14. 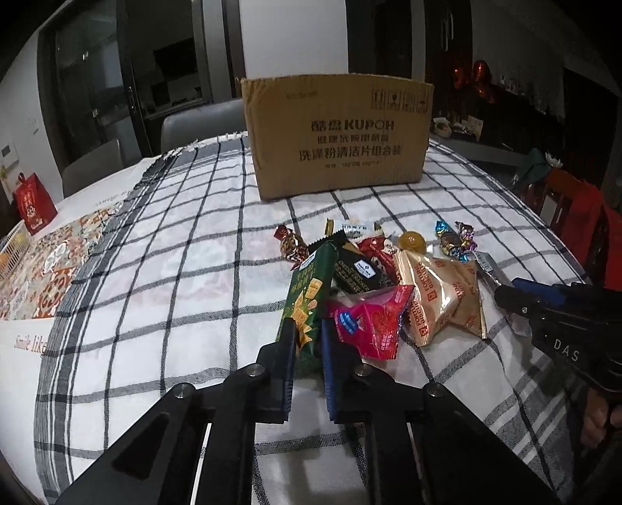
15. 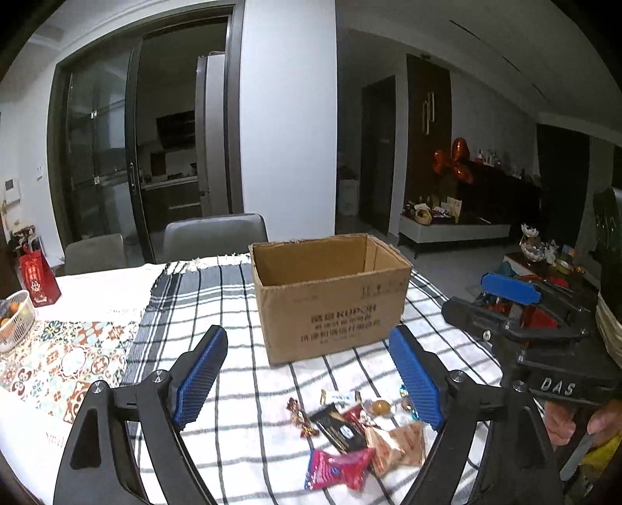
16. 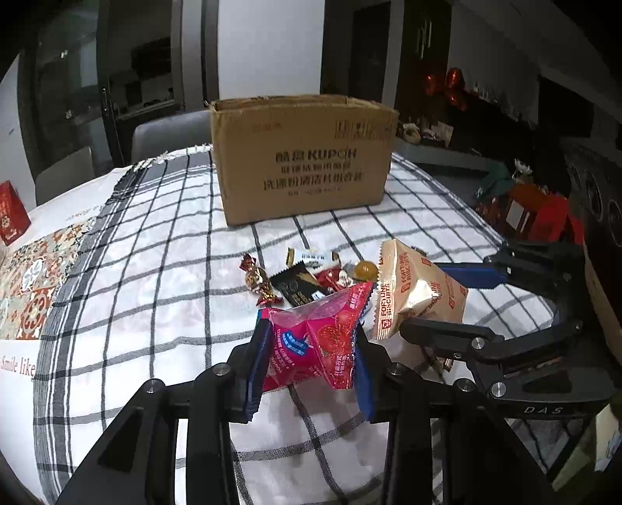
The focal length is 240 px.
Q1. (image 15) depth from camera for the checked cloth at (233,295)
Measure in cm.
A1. about 54 centimeters

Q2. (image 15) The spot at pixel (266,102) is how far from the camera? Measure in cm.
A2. about 115 centimeters

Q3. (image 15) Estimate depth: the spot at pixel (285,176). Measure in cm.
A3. about 139 centimeters

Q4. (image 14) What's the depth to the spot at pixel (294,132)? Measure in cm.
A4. about 23 centimeters

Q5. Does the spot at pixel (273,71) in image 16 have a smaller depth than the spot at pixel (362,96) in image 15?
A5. yes

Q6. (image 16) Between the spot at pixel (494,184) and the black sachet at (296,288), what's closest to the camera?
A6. the black sachet at (296,288)

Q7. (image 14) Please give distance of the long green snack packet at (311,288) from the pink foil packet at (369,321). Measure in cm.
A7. about 4 centimeters

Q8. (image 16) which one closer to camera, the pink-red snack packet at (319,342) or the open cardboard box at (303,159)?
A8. the pink-red snack packet

